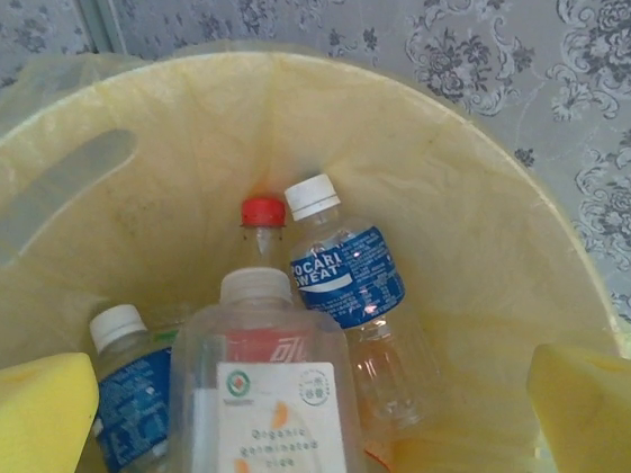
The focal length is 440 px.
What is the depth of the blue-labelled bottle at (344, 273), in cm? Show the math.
Physical span ≈ 15.0 cm
Endpoints: (302, 181), (414, 423)
Apparent span = √((414 − 302)² + (423 − 181)²) = 267 px
Depth = focal length × physical span / apparent span = 440 × 15.0 / 267 = 24.7 cm
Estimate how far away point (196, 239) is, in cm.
30.8
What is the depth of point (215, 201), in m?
0.292
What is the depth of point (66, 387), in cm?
8.4
